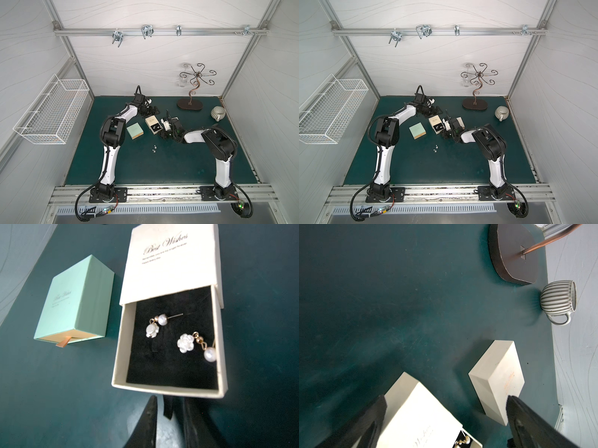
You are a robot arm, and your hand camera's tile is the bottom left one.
(1) Could you work out the full three-part move from my fingertips to the black pull ribbon located at (168, 408)?
Solution: 0.2 cm to the right, 1.2 cm down and 0.5 cm forward
